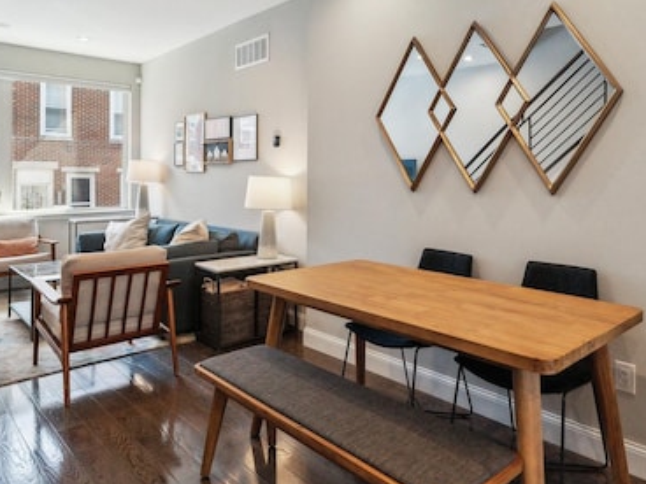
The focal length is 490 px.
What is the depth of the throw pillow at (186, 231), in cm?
434.4
